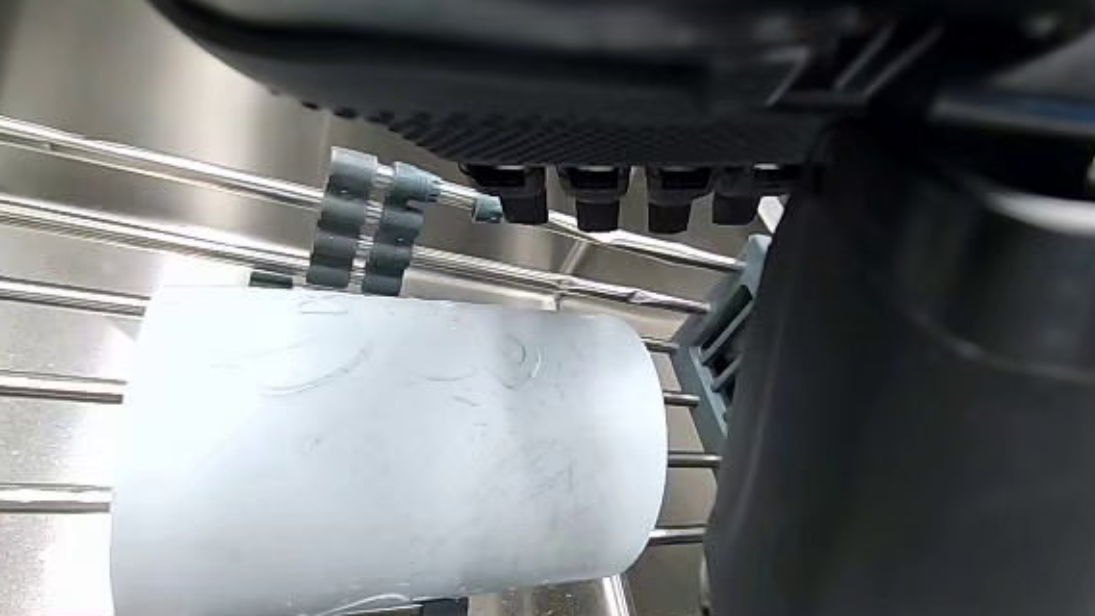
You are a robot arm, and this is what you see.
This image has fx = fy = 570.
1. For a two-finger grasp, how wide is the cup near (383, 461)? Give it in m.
Approx. 0.064 metres.
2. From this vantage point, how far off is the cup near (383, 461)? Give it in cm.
Approx. 11.1 centimetres.
